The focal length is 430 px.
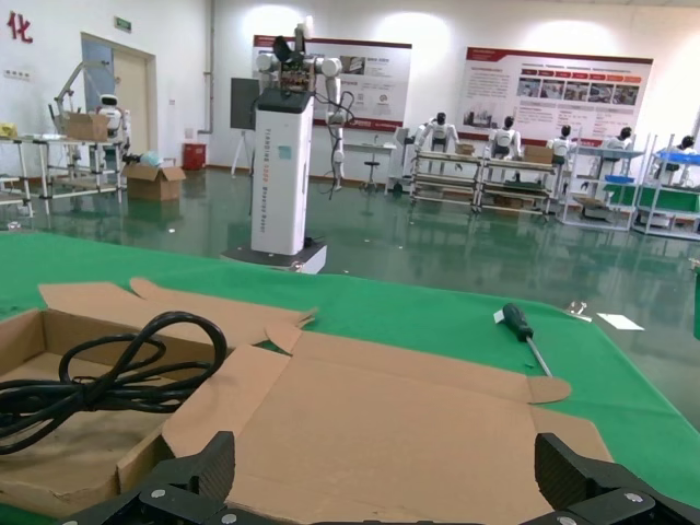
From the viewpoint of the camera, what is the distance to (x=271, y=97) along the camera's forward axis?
2.455 metres

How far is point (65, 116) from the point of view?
4.625 metres

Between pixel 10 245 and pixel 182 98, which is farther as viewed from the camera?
pixel 182 98

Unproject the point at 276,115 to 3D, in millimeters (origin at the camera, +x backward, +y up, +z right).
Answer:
(-2415, 846, -430)

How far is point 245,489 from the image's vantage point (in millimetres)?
274

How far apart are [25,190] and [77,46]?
2069 mm

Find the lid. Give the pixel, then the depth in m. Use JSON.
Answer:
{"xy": [405, 416], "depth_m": 0.366}

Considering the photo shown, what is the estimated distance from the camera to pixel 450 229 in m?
5.019

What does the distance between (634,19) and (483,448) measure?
7.542 meters

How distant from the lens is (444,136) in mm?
6186

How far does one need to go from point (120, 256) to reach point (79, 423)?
50.8cm

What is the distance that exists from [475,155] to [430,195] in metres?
0.886

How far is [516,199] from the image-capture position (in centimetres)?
624.6

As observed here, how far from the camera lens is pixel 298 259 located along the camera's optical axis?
2.588m

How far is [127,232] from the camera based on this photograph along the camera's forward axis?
12.519 ft

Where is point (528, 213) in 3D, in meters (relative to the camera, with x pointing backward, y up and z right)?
(-6.359, 0.765, 2.625)

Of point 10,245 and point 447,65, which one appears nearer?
point 10,245

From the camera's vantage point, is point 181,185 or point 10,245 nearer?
point 10,245
